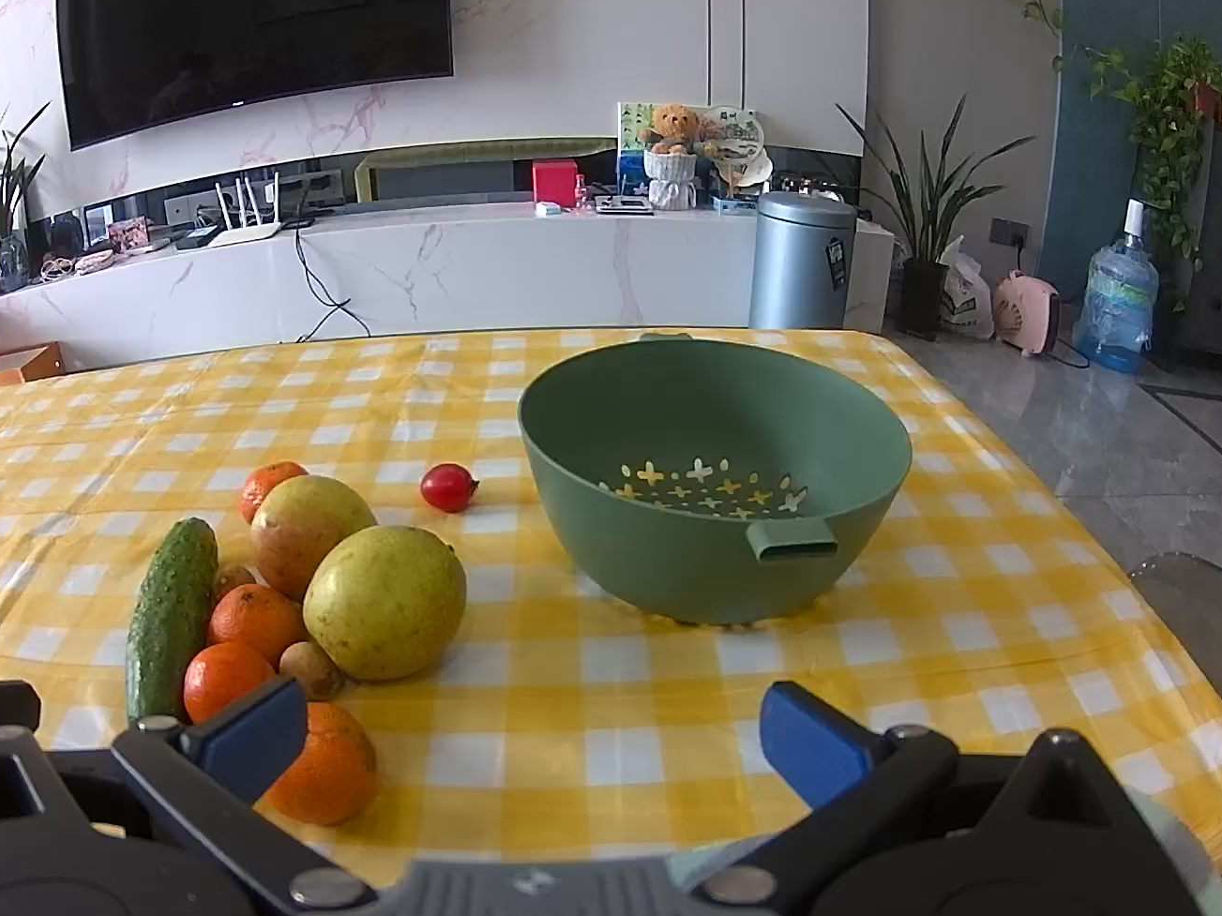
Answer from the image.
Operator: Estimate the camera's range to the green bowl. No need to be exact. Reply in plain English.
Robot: The range from the camera to the green bowl is 17 inches.
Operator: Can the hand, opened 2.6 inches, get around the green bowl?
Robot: no
